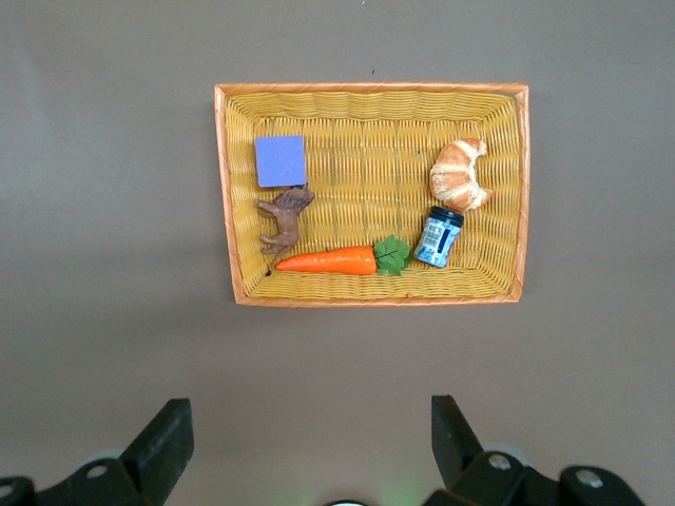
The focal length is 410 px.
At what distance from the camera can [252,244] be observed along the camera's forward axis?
1.848 ft

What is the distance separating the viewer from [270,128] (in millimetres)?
560

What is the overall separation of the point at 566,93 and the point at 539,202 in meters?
0.156

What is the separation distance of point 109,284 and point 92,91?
27.2cm

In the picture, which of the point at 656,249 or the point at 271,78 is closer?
the point at 271,78

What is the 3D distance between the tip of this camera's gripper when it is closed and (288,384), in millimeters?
498

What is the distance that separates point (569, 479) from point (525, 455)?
689mm

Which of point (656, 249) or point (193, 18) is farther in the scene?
point (656, 249)

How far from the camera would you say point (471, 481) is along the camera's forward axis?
0.318 ft

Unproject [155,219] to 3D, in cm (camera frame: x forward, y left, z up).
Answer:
(58.7, 26.6, 5.0)

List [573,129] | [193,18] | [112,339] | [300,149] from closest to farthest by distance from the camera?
1. [300,149]
2. [193,18]
3. [573,129]
4. [112,339]

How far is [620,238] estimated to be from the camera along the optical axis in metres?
0.608

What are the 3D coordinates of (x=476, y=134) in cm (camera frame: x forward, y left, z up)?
(56.5, -18.9, 16.7)

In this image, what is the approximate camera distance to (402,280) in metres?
0.581

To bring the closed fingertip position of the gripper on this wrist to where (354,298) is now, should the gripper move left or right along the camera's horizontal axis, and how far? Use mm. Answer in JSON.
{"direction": "right", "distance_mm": 31}

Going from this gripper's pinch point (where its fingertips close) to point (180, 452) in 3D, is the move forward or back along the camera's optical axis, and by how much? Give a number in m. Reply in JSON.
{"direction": "back", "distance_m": 0.025}

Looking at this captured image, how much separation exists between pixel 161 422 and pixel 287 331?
49.7 centimetres

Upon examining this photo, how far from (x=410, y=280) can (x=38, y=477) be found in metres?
0.672

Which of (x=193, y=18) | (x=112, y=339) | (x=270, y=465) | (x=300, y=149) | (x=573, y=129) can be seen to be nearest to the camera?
(x=300, y=149)

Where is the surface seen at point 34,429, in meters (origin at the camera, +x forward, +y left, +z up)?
(0.637, 0.481, -0.276)

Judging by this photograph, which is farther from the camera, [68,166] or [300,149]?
[68,166]

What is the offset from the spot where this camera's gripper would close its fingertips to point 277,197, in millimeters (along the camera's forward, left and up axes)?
(392, 73, 137)

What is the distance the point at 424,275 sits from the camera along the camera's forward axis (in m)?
0.588

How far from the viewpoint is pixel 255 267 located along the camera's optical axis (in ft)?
1.868

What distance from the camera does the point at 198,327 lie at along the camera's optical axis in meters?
0.617

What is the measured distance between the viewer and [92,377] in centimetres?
62.6

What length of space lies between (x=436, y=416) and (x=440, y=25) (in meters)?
0.558
